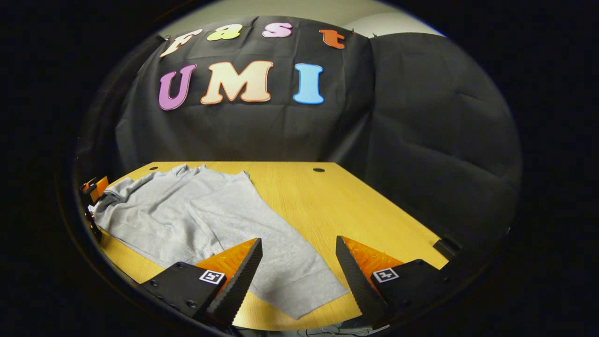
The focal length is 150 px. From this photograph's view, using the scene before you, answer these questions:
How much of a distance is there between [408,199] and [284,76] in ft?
3.242

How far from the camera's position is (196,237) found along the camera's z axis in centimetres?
20.6

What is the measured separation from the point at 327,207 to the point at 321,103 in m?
0.657

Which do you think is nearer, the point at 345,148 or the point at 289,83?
the point at 289,83

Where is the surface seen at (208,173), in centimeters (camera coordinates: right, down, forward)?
(-35.3, 0.6, 49.6)

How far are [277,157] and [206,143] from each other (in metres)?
0.417

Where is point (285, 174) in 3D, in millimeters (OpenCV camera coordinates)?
(-59, 9, 601)

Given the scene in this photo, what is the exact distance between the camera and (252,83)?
25.01 inches

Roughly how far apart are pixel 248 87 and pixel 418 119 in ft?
2.918

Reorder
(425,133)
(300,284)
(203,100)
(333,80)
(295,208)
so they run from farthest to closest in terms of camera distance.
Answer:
(333,80) → (203,100) → (425,133) → (295,208) → (300,284)

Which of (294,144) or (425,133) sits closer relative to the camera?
(425,133)

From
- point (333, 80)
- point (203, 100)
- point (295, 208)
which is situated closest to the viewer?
point (295, 208)

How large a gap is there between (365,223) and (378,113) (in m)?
0.789

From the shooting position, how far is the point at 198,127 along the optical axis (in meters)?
0.654

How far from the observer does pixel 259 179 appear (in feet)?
1.722

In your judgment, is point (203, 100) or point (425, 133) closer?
point (425, 133)

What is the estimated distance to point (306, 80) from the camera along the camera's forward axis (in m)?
0.688

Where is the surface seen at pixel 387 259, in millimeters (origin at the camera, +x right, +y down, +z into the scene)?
(65, 74, 79)

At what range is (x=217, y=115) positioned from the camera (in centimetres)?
65.7

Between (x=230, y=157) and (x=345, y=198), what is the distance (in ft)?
2.105

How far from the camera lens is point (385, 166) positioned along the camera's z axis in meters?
0.753

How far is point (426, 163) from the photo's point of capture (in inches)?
20.09

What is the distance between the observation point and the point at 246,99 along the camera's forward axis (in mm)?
664
